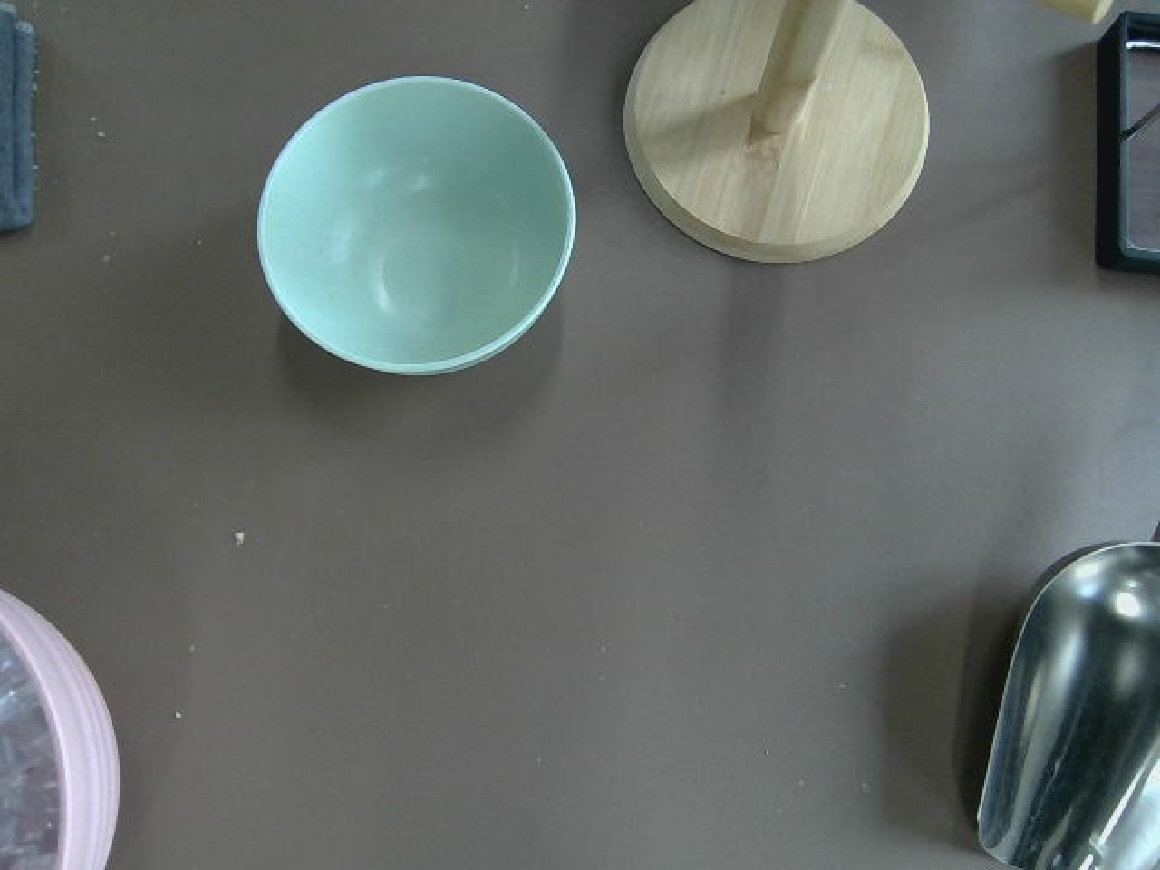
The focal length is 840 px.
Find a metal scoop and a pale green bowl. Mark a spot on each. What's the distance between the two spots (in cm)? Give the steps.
Metal scoop: at (1079, 725), depth ≈ 34.6 cm
Pale green bowl: at (412, 218), depth ≈ 40.3 cm
Offset in the image plane ≈ 36.5 cm
Depth offset = 40.3 - 34.6 = 5.7 cm
Distance = sqrt(offset in the image plane^2 + depth offset^2) = sqrt(36.5^2 + 5.7^2) = 36.9 cm
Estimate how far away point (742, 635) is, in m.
0.374
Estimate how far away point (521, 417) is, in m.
0.394
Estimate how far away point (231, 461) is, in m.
0.392
